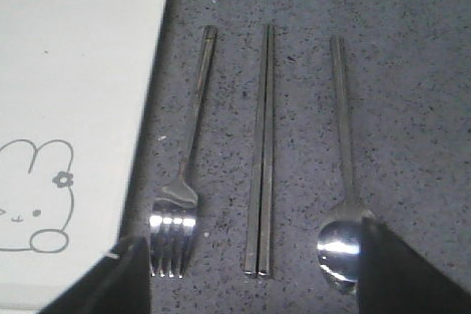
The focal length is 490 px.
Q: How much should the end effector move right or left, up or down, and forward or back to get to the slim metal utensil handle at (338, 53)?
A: Right by 59 mm / up by 3 mm / forward by 248 mm.
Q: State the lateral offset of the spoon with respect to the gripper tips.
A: Right by 46 mm.
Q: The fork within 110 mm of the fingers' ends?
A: No.
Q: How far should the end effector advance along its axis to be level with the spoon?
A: Roughly 138 mm.
